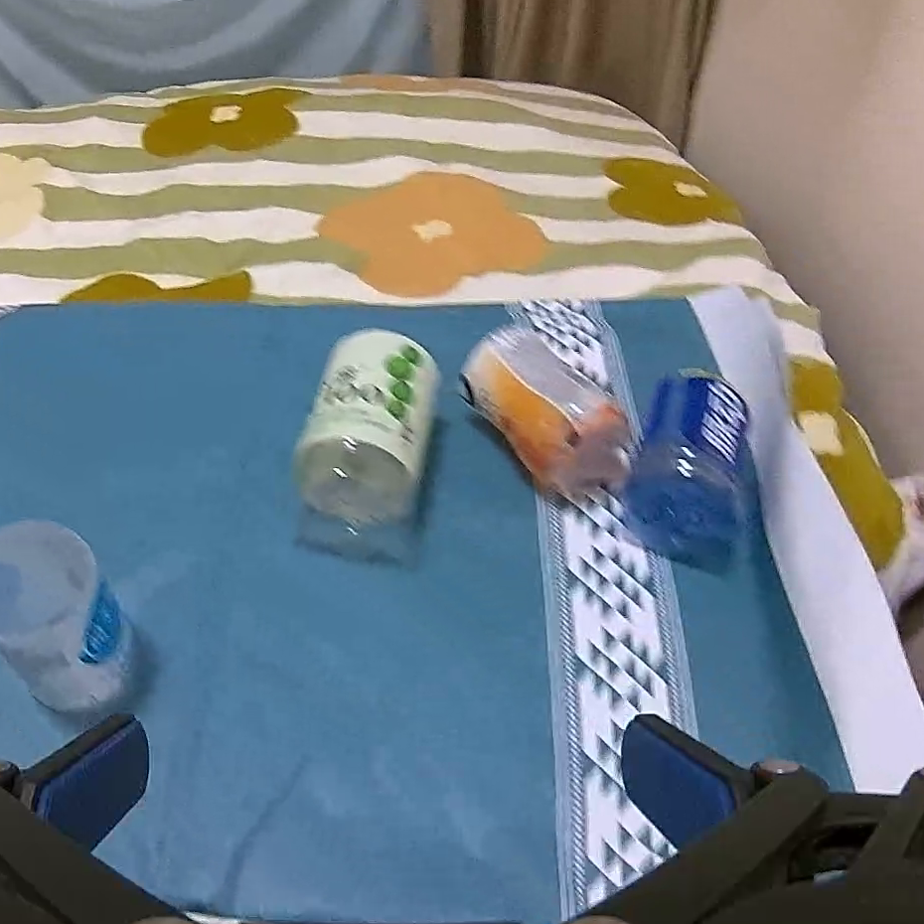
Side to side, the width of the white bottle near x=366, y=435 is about 0.059 m.
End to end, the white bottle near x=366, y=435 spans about 0.103 m.
